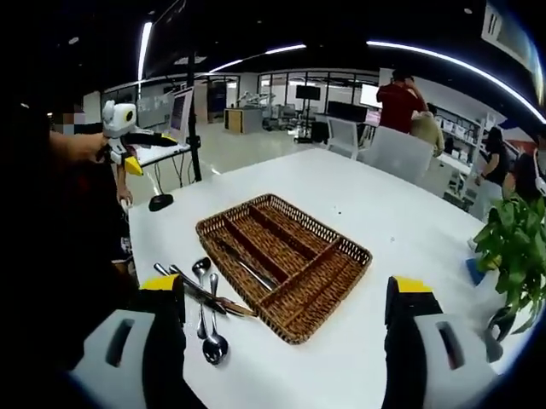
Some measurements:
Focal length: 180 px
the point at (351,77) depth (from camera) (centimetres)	452.8
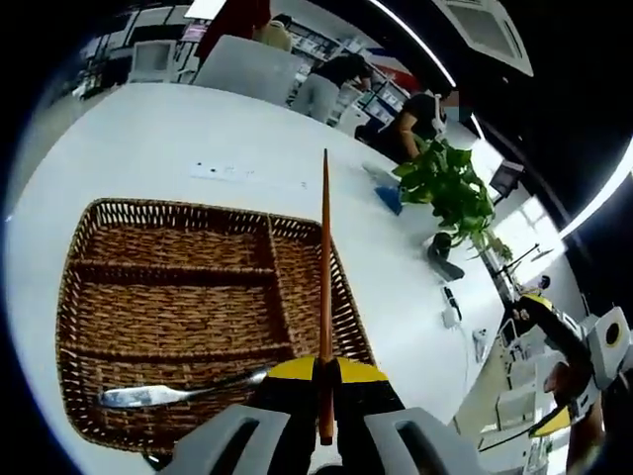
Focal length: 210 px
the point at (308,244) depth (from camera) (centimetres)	33.9
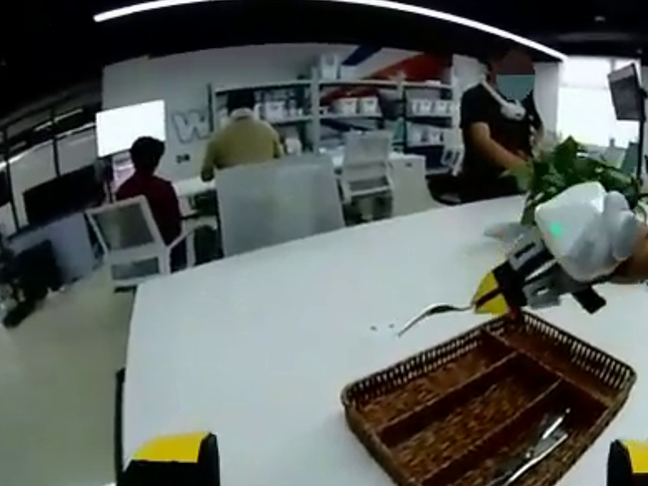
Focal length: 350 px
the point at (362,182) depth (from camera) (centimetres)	292.0
